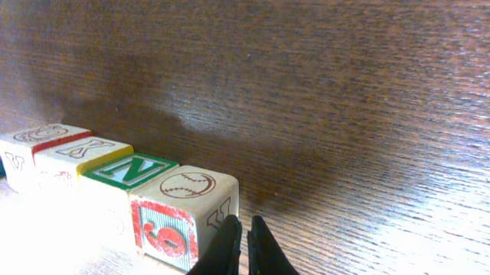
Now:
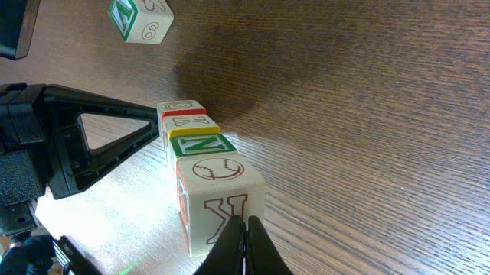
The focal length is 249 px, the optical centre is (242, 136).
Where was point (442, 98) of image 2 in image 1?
[300, 71]
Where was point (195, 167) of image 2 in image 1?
moved
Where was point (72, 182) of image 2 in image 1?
out of view
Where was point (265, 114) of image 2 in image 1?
[119, 112]
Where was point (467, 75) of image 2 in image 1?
[320, 38]
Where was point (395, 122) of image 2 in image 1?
[255, 109]
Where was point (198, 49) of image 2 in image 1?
[34, 33]
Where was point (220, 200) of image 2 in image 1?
moved
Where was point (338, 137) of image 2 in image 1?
[199, 135]
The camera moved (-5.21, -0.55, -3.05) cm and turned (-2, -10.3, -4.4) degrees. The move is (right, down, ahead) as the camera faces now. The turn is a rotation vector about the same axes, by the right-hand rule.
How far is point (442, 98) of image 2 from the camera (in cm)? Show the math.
Match in image 1: (300, 71)
Lens distortion: small
Without the rotation = (300, 71) rotated by (2, 10.3, 4.4) degrees = (356, 64)
Parallax in x = 356 − 442 = -86 px
Pixels from centre = 356 − 242 = 114 px
Depth = (focal length × move right − pixels from centre × move ahead) ÷ parallax = (249 × (-5.21) − 114 × (-3.05)) ÷ (-86) = (-1297.29 − (-347.7)) ÷ (-86) = -949.59 ÷ (-86) = 11.0 cm
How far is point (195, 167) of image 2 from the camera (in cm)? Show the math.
Match in image 1: it moved, so can't triangulate
Depth by eye ≈ 10.5 cm
